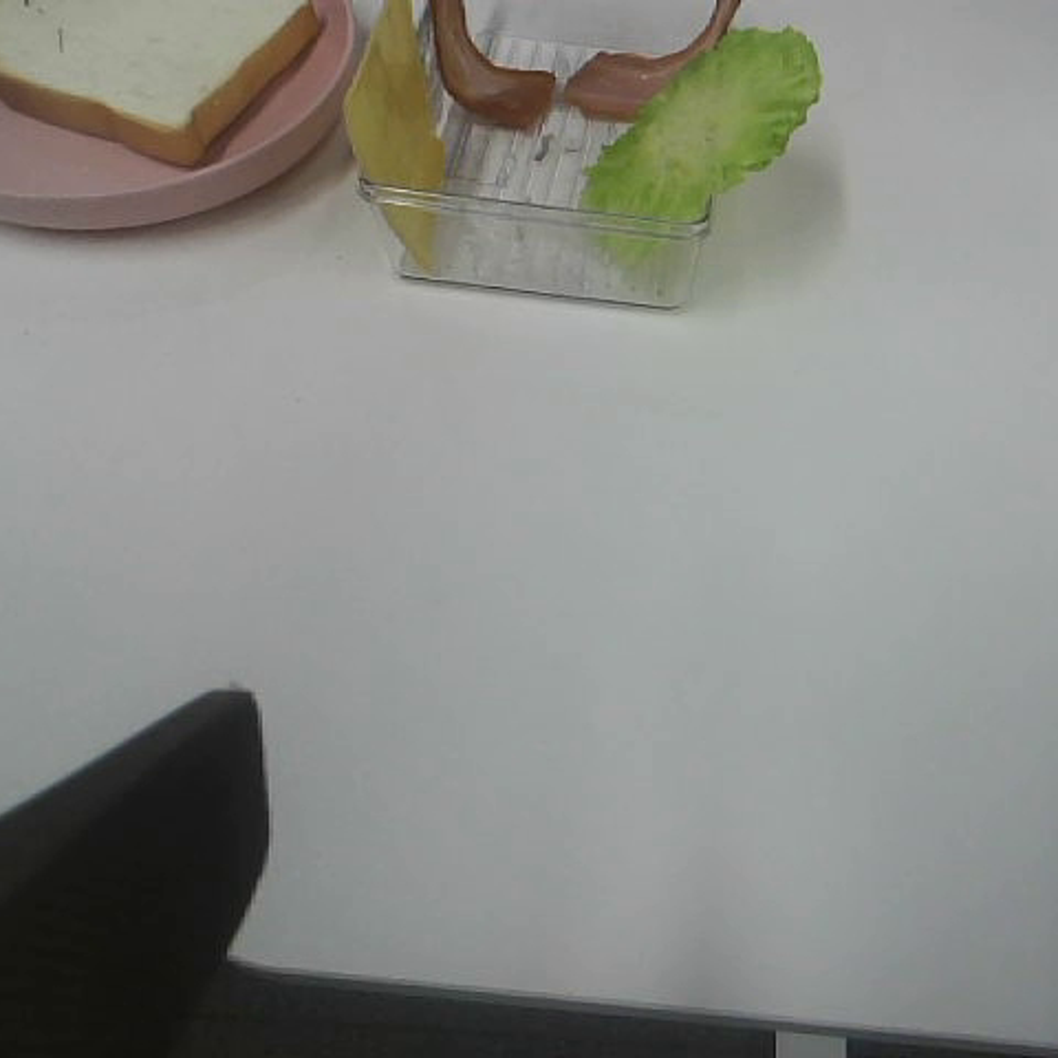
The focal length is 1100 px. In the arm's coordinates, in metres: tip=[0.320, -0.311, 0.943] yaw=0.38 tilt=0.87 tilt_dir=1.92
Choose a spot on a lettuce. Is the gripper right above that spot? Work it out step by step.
Lettuce: at (724, 120)
Going straight down, the gripper lands at: (642, 971)
Offset right in the picture ≈ 0.026 m
Offset up in the picture ≈ 0.301 m
Picture right, in the arm's axes = (cos(yaw), sin(yaw)) = (cos(0.38), sin(0.38)) = (0.929, 0.371)
Picture up, in the arm's axes = (-sin(yaw), cos(yaw)) = (-0.371, 0.929)
Move = offset right * picture right + offset up * picture up = 0.026 * (0.929, 0.371) + 0.301 * (-0.371, 0.929) = (-0.088, 0.289) m
Target = tip + move = (0.320, -0.311) + (-0.088, 0.289) = (0.232, -0.022) m
Length of the move = sqrt((-0.088)^2 + 0.289^2) = 0.302 m
Lined up (within 0.02 m)? 0.302 >= 0.02, so no
